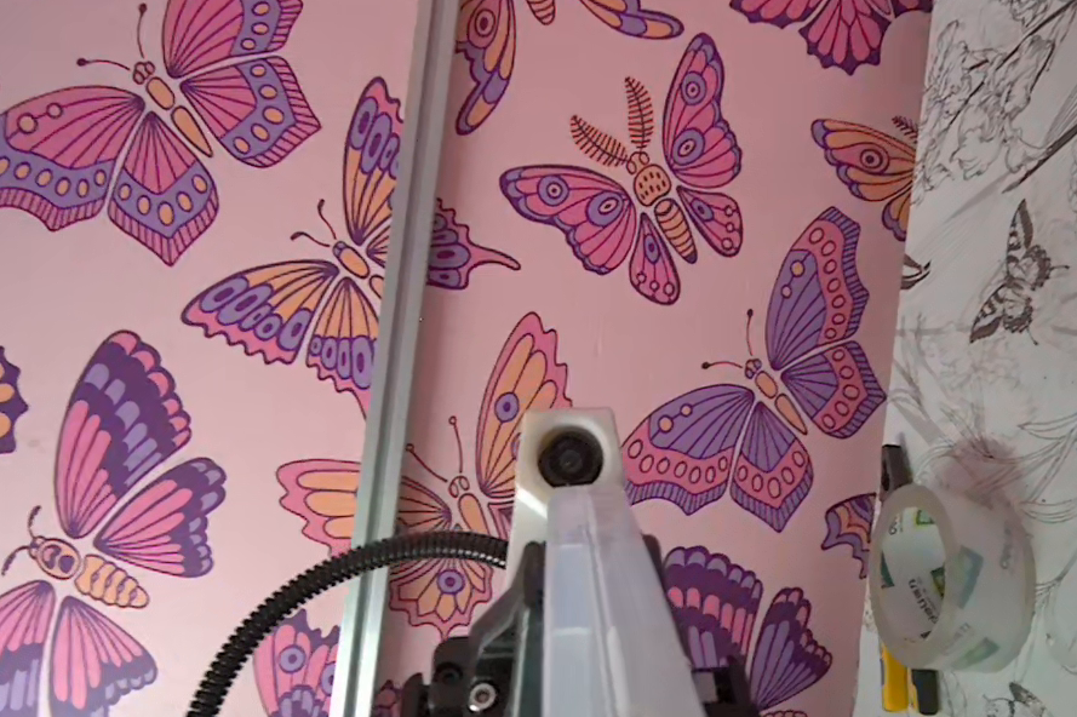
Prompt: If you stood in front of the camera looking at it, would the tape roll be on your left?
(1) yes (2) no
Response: (1) yes

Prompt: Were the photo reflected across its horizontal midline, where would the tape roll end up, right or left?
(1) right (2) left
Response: (1) right

